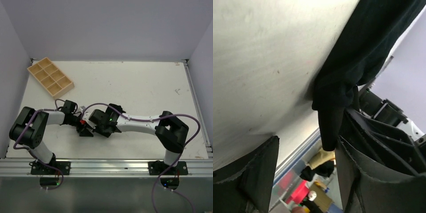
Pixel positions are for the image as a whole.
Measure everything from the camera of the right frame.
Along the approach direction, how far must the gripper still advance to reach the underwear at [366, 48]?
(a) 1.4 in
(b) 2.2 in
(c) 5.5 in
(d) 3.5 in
a
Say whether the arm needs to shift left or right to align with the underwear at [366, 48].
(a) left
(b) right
b
